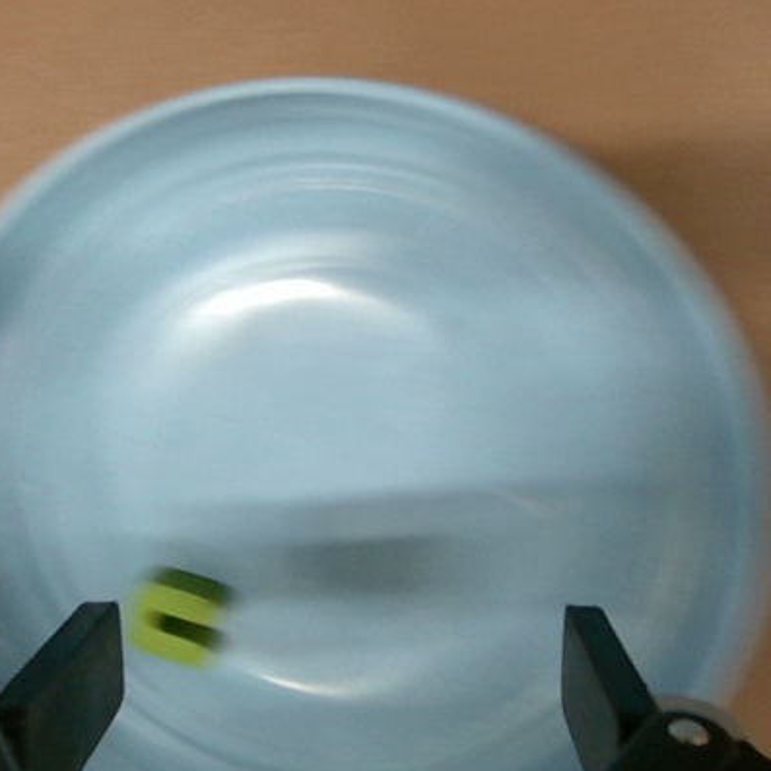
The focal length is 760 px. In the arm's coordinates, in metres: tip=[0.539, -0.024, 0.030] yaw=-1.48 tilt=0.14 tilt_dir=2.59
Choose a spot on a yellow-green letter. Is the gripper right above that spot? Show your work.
Yellow-green letter: pixel (183, 614)
Spot straight below the gripper: (360, 575)
Error right in the picture ≈ -0.046 m
Error up in the picture ≈ -0.008 m
Picture right, in the arm's axes = (cos(yaw), sin(yaw)) = (cos(-1.48), sin(-1.48)) = (0.091, -0.996)
Picture up, in the arm's axes = (-sin(yaw), cos(yaw)) = (0.996, 0.091)
Move = error right * picture right + error up * picture up = -0.046 * (0.091, -0.996) + (-0.008) * (0.996, 0.091) = (-0.012, 0.045) m
New position = tip + move = (0.539, -0.024) + (-0.012, 0.045) = (0.527, 0.021) m
Length of the move = sqrt((-0.012)^2 + 0.045^2) = 0.047 m
Lined up (within 0.02 m)? 0.047 >= 0.02, so no
